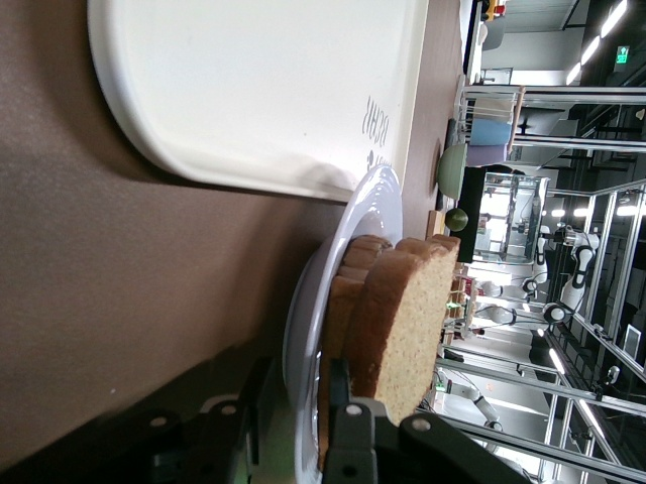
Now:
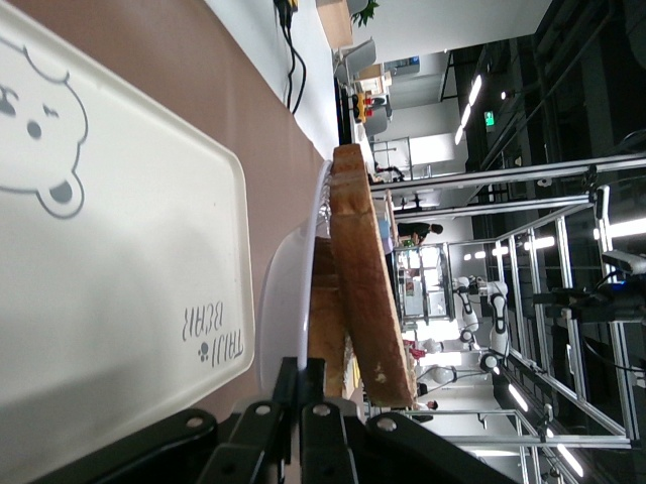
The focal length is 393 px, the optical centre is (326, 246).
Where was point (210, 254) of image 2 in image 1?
[390, 53]
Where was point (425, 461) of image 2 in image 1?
on the gripper
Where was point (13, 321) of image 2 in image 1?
out of view
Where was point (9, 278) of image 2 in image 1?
out of view
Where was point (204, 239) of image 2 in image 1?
[391, 28]
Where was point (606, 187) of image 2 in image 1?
out of view
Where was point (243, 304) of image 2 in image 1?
[398, 136]
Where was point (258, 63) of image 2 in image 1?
out of view
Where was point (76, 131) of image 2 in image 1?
out of view
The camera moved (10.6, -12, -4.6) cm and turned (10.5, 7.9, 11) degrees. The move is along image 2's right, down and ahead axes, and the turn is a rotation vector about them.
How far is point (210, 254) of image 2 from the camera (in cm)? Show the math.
Match in image 1: (390, 53)
Lens distortion: small
Corrected for the turn = (390, 53) rotated by (-10.5, -7.9, -11) degrees = (305, 134)
Shift in y = 134 - 254 = -120 px
Pixels from centre = 134 - 246 = -112 px
Depth = (focal length × move down - pixels from centre × move ahead) / shift = (393 × (-12) - (-112) × (-4.6)) / (-120) = (-4716 - 515.2) / (-120) = -5231.2 / (-120) = 43.6 cm
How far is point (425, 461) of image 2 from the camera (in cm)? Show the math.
Match in image 1: it moves with the camera, so can't triangulate
Estimated depth ≈ 9.5 cm
